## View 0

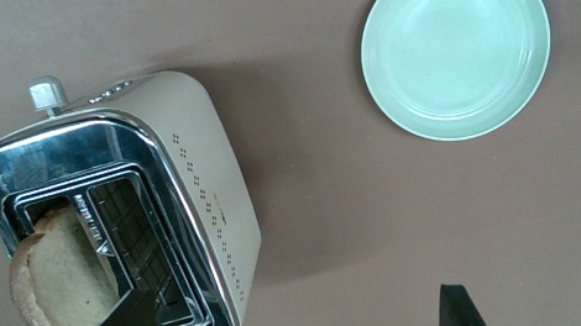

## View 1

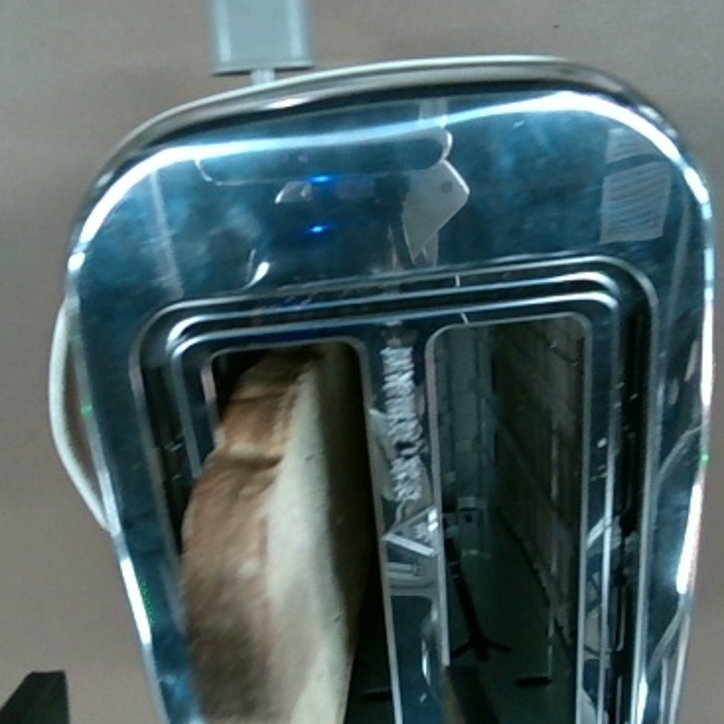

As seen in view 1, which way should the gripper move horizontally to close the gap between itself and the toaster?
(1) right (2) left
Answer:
(1)
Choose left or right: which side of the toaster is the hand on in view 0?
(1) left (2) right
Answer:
(2)
